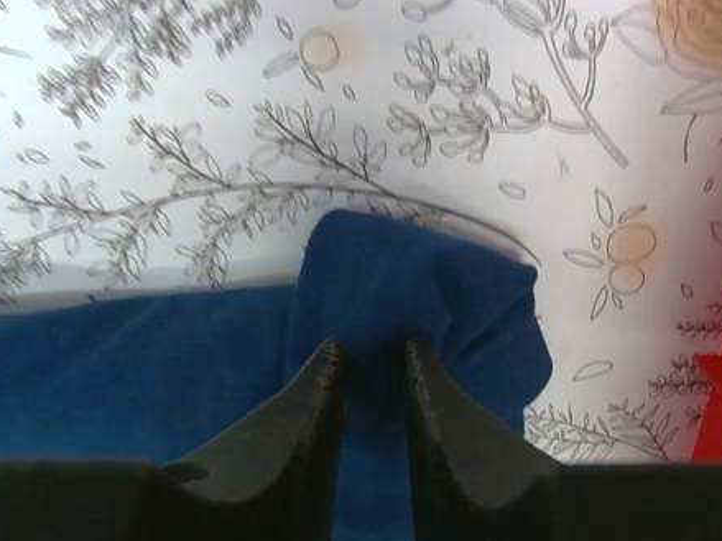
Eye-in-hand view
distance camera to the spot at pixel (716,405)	0.177 meters.
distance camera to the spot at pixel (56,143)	0.164 meters.
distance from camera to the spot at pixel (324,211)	0.168 meters.
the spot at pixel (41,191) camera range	0.170 meters.
